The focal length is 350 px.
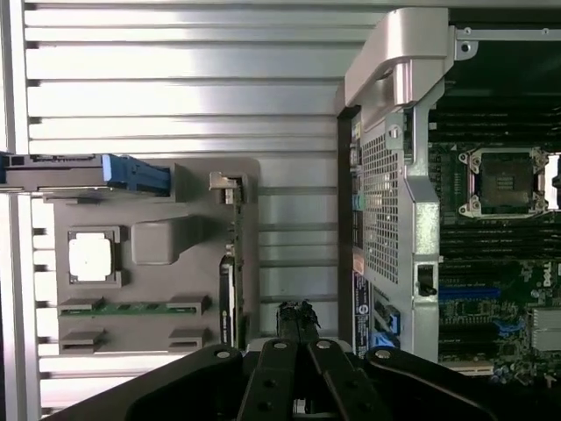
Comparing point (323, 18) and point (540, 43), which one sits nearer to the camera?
point (540, 43)

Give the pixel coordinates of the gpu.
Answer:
(230, 294)

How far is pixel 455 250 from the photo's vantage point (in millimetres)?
365

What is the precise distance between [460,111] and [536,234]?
15.6cm

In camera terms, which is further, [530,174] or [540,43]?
[530,174]

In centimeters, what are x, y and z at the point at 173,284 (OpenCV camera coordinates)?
(-11.4, 7.6, 37.3)

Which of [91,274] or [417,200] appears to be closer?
[417,200]

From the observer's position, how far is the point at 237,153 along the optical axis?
14.85 inches

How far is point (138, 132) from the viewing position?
373 mm

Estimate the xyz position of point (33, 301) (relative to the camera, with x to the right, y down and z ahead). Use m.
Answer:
(-0.270, 0.095, 0.375)

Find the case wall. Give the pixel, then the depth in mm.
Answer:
(386, 202), 264 mm

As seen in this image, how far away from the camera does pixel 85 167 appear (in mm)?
219

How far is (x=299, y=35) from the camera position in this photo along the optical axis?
0.374 m

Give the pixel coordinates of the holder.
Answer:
(132,337)

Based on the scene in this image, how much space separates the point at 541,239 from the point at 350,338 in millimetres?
232

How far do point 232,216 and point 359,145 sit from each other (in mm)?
151

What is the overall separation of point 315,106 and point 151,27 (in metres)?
0.197

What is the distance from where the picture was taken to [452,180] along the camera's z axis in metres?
0.364

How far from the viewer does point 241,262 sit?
0.322 metres

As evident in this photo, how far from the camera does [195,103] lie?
0.373m

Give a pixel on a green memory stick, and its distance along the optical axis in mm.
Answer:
(132,305), 361 mm
